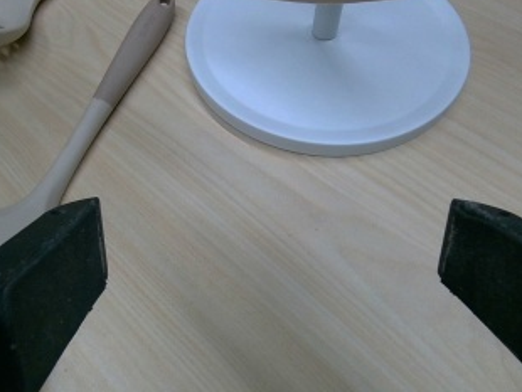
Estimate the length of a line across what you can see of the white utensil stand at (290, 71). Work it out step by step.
Real size ≈ 19.1 cm
Endpoints: (192, 71), (467, 73)
Apparent size = √((467 − 192)² + (73 − 71)²) = 275 px
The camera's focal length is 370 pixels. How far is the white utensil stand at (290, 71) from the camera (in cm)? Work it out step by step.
Distance = focal length × real size / apparent size = 370 × 19.1 / 275 = 25.7 cm
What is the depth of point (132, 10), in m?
0.311
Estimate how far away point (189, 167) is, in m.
0.237
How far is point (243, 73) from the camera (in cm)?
25.8
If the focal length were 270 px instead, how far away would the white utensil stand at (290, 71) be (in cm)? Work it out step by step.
Distance = focal length × real size / apparent size = 270 × 19.1 / 275 = 18.8 cm
